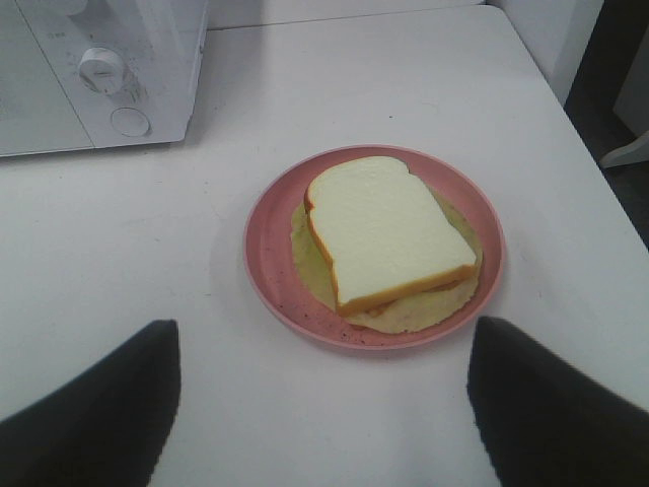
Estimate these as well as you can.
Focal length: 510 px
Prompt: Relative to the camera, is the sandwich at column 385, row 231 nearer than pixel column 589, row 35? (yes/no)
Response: Yes

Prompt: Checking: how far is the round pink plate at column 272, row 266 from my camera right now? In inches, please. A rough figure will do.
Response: 17 inches

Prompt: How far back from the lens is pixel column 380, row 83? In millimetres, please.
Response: 593 millimetres

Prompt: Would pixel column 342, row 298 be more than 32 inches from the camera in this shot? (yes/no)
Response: No

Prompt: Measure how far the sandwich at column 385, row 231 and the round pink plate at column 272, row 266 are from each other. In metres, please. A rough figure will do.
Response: 0.10 metres

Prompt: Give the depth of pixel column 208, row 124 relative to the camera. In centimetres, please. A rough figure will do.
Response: 56 centimetres

